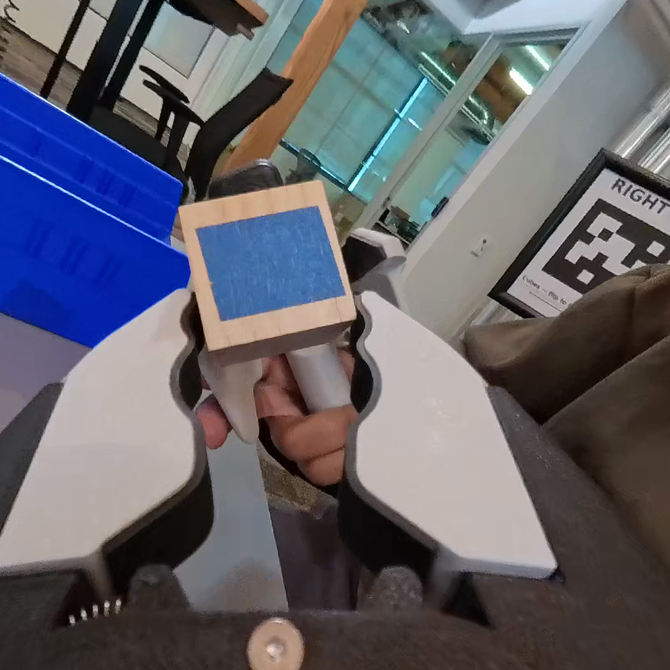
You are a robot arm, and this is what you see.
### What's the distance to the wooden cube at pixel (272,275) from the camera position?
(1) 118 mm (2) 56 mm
1

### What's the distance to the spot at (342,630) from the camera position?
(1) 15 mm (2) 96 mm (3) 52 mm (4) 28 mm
3

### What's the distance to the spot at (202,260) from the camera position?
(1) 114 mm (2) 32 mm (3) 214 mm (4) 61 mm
1

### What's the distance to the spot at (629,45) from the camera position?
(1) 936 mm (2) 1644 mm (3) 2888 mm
3

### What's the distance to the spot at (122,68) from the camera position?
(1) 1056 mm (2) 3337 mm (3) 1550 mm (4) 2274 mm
4

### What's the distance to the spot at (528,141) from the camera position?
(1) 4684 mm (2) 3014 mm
2

